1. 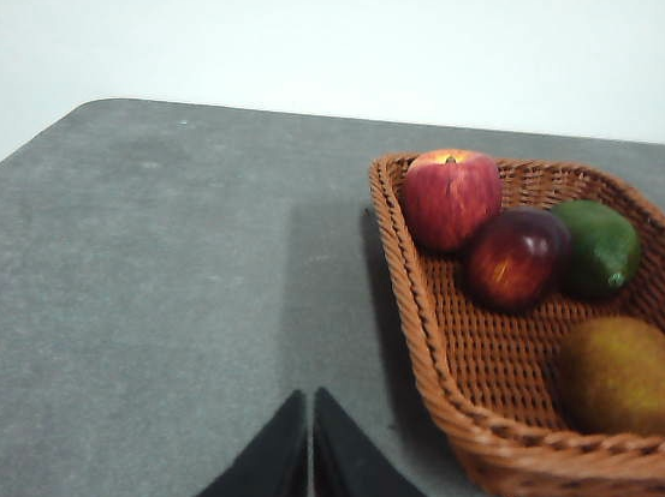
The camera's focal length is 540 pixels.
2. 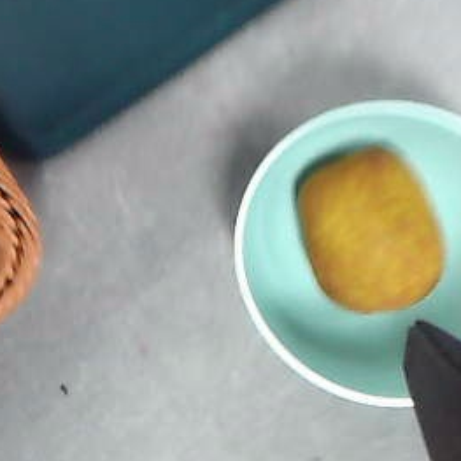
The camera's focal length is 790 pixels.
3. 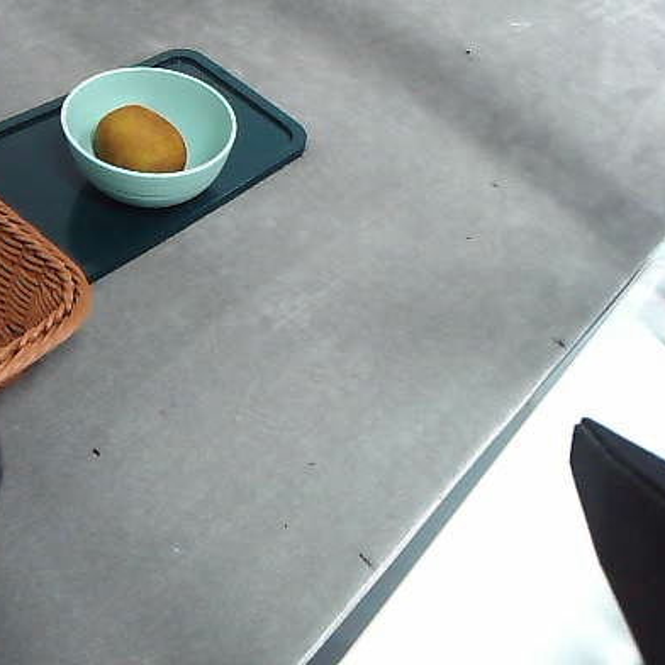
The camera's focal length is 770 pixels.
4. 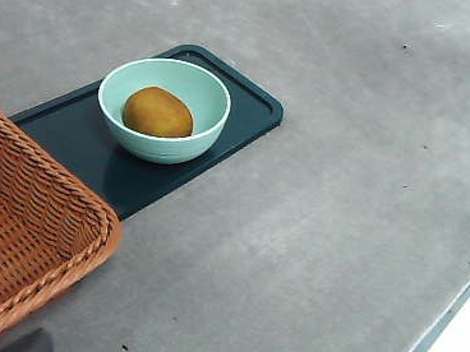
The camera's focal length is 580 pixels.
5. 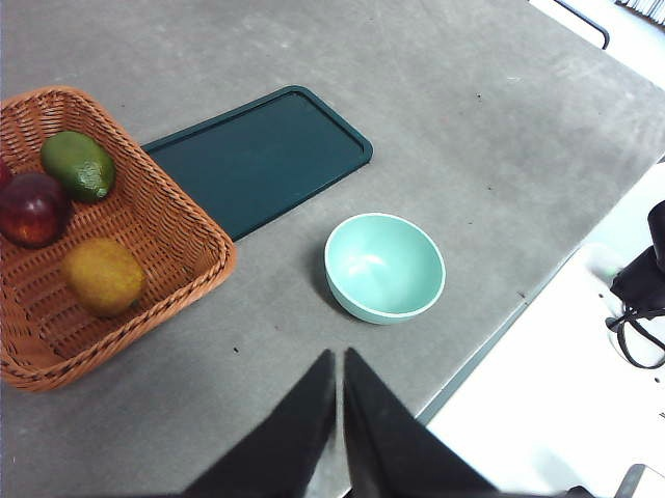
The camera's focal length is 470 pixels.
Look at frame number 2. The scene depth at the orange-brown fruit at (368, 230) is 33.3 centimetres.
